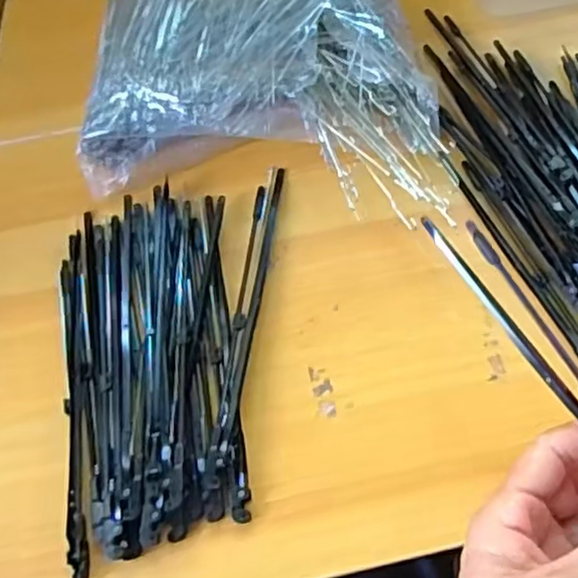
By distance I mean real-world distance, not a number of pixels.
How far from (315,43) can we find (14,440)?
278mm

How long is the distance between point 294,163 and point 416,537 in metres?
0.229

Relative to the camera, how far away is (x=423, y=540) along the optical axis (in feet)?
1.001

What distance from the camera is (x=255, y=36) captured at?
0.401m

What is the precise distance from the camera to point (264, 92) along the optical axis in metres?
0.383

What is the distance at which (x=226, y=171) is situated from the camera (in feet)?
1.341

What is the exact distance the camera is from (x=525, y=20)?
41.4 cm

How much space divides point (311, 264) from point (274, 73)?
119 millimetres

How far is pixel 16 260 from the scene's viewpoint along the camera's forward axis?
16.16 inches

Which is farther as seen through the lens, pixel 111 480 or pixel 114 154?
pixel 114 154

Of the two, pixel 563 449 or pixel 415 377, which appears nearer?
pixel 563 449

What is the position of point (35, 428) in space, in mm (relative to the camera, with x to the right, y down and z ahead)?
(-128, 72, 379)

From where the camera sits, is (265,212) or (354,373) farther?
(265,212)

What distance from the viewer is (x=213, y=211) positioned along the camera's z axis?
399mm

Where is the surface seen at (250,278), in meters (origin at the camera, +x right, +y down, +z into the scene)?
(-0.018, -0.007, 0.374)

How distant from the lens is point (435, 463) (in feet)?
1.027

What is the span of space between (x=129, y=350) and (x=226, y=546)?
113 millimetres

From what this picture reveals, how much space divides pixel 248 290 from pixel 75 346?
95mm

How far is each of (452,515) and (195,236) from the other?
8.41 inches

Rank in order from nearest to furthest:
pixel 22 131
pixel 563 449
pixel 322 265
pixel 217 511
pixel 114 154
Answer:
pixel 563 449 < pixel 217 511 < pixel 322 265 < pixel 114 154 < pixel 22 131

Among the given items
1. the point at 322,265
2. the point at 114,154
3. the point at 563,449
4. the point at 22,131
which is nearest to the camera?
the point at 563,449

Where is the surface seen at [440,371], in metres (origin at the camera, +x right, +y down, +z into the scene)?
(0.081, 0.043, 0.327)

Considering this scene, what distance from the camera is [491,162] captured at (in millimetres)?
360
